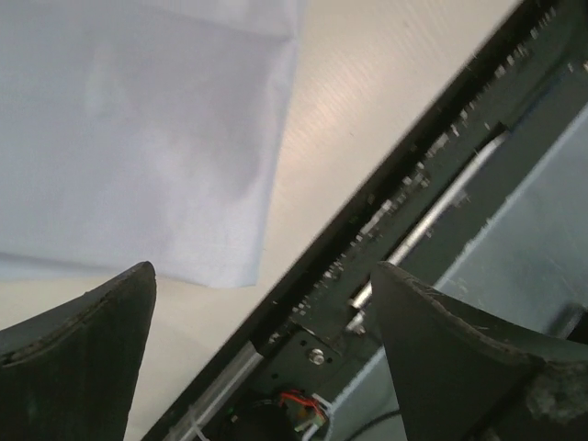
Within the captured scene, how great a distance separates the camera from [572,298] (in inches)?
21.21

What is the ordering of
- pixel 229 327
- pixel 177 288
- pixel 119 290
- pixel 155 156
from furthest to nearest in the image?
1. pixel 229 327
2. pixel 177 288
3. pixel 155 156
4. pixel 119 290

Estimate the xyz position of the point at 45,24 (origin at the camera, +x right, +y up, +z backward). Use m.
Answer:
(-0.145, 0.114, -0.219)

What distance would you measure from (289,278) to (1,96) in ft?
0.807

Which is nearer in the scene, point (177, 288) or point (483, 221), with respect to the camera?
point (177, 288)

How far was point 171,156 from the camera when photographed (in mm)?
272

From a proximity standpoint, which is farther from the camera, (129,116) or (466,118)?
(466,118)

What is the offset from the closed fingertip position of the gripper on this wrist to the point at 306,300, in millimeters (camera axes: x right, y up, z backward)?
(22, -55, -213)

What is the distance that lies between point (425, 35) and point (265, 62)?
0.477 feet

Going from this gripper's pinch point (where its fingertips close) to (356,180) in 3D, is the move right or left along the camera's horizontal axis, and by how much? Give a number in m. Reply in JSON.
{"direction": "right", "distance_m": 0.066}

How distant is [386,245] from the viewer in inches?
15.05

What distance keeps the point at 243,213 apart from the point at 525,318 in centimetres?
40.3

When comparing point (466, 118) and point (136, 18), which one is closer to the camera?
point (136, 18)

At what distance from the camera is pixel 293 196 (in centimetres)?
32.5

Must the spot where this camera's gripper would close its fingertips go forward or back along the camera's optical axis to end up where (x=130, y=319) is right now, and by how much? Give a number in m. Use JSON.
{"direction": "back", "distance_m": 0.033}

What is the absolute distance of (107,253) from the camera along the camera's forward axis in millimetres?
273

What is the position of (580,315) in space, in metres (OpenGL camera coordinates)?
(0.383, -0.128, -0.552)

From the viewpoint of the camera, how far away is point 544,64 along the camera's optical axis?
0.397m

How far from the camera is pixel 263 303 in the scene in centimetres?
34.5

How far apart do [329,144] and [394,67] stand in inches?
3.29

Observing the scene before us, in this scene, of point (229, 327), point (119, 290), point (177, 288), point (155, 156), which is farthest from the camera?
point (229, 327)

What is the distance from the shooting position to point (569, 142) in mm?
449

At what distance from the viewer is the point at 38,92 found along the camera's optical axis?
226 millimetres

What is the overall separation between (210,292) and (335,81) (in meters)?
0.195

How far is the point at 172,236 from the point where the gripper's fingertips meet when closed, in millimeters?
162

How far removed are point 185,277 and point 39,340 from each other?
9.22 inches

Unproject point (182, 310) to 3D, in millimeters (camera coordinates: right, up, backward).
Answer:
(-90, -73, -312)
